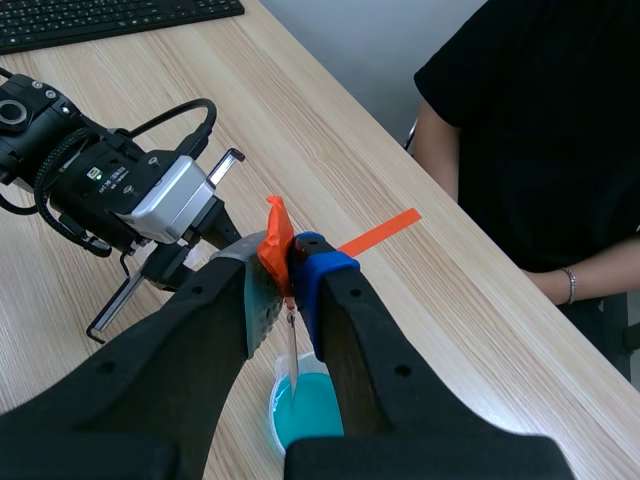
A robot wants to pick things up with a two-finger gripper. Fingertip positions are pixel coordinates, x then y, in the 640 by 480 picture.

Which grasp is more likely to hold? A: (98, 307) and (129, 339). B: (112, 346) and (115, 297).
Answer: A

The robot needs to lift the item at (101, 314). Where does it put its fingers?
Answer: [[96, 306], [131, 337]]

